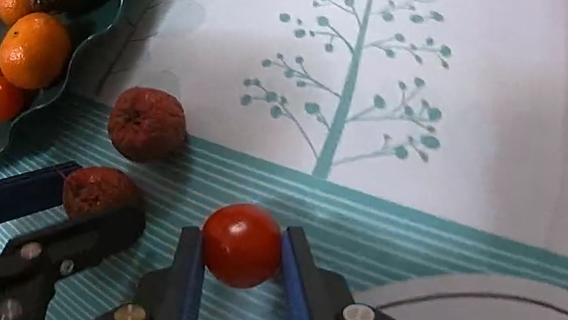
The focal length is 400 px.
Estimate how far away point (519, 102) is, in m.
0.12
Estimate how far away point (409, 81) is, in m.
0.14
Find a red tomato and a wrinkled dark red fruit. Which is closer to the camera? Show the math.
Red tomato: at (241, 234), depth ≈ 11.8 cm
Wrinkled dark red fruit: at (147, 119), depth ≈ 15.0 cm
Compare the depths: 11.8 < 15.0
Closer: red tomato
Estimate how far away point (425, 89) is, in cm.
14.0
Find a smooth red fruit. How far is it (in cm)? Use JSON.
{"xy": [2, 101], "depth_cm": 20.1}
